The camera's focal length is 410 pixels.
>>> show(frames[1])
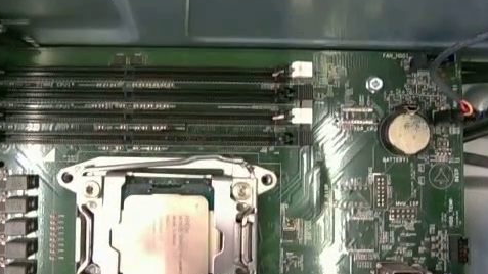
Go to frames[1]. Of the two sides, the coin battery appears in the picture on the right.
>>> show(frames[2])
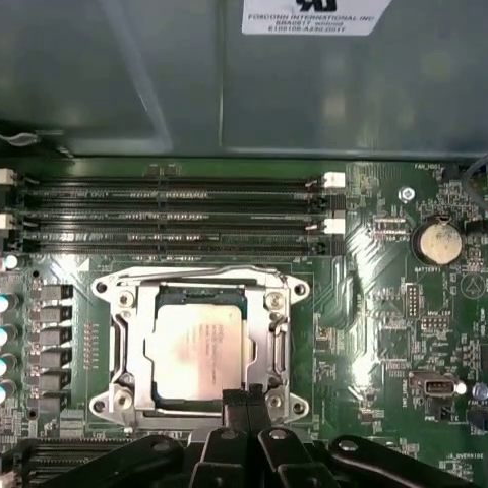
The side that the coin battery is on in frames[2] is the right.
